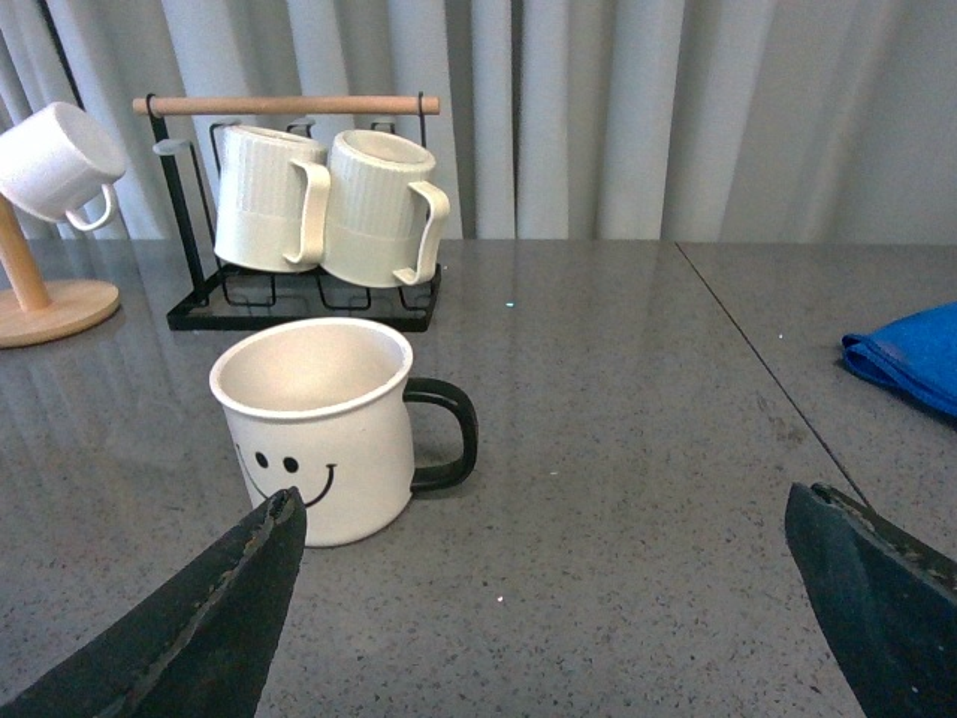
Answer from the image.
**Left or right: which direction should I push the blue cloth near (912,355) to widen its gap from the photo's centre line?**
right

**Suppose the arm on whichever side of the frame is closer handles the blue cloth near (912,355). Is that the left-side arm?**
no

